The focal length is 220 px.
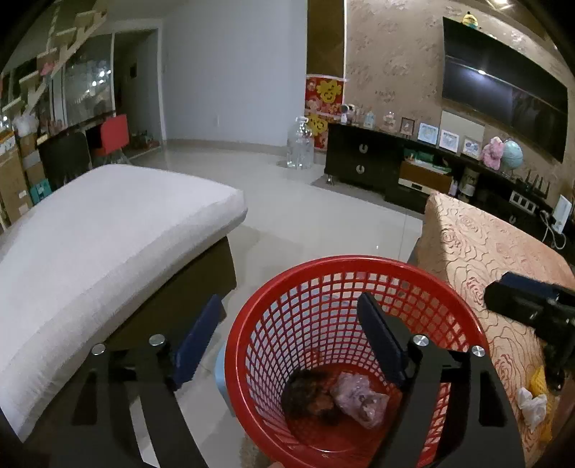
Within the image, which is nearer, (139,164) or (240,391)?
(240,391)

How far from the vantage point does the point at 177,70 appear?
2074 mm

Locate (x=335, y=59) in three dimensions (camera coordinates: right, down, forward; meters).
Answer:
(0.384, -1.437, 1.314)

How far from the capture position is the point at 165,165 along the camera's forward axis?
2.006m

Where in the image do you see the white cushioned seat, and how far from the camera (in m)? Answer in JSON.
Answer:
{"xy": [101, 245], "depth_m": 0.264}

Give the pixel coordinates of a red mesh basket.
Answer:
(272,316)

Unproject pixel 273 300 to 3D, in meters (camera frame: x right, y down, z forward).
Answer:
(-0.012, 0.054, 0.192)

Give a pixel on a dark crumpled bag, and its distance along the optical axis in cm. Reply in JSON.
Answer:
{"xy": [309, 394], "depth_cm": 21.9}

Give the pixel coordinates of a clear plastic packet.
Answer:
(359, 399)

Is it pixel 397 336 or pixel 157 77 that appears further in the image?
pixel 157 77

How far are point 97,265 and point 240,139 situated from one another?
7.643 feet

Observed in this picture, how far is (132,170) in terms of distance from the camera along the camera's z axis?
0.534m

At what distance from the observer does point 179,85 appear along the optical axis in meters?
2.207

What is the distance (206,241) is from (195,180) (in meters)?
0.161

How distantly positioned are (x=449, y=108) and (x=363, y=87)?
69.4cm

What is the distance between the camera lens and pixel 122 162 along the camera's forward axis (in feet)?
6.245

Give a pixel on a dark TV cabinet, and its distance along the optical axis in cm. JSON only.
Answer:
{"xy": [377, 165], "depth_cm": 127.3}

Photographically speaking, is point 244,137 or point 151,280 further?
point 244,137

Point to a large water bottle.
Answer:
(300, 147)

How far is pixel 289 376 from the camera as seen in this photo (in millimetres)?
239

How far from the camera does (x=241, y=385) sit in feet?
0.374

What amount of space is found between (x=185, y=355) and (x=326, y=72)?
6.473 ft

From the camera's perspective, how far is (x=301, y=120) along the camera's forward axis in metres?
1.636
